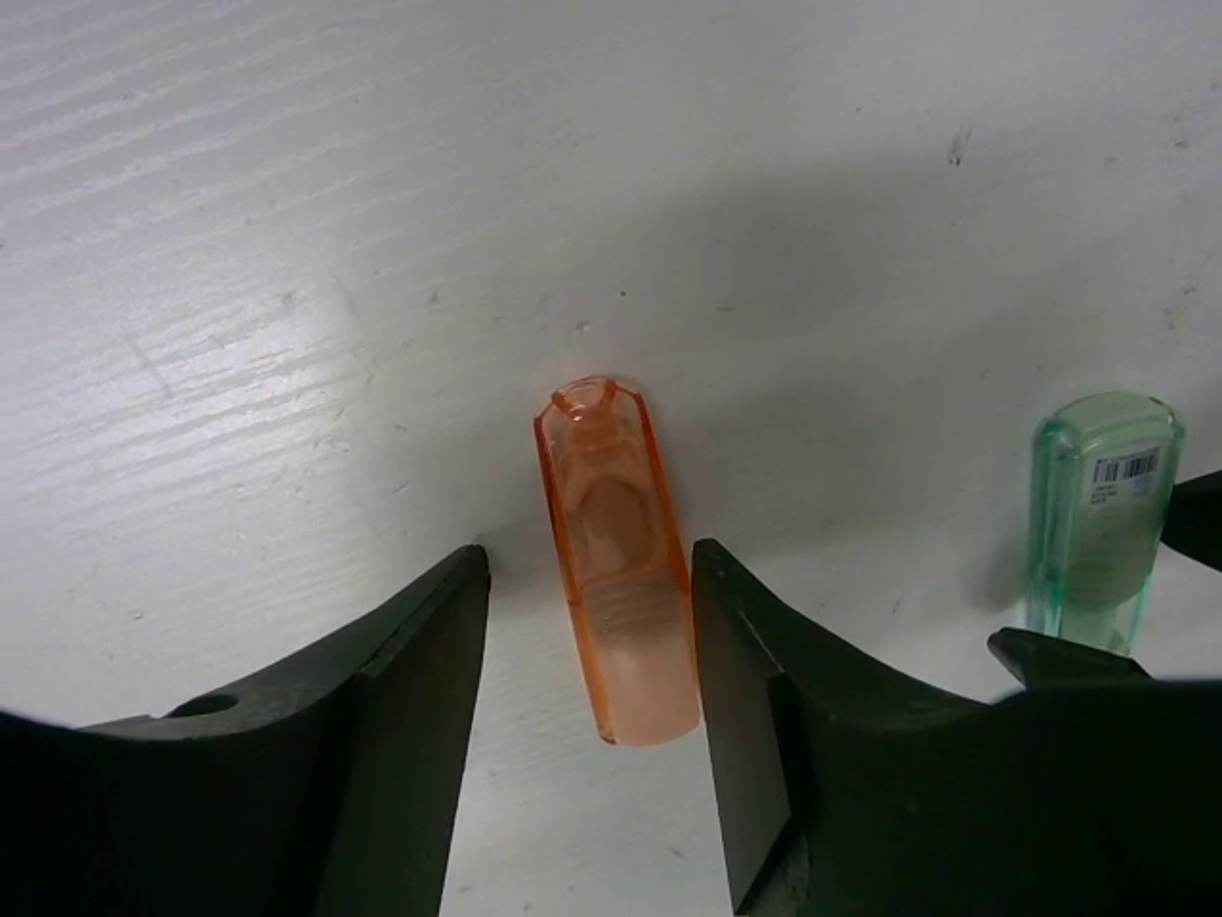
From the camera's view, the small pale green tube at x=1110, y=447 is on which side of the orange tube at x=604, y=482: left or right?
Right.

Which way, right or left in the camera's view, would the orange tube at x=604, y=482 move if kicked on the side turned away from the small pale green tube at x=1110, y=447?
Right.

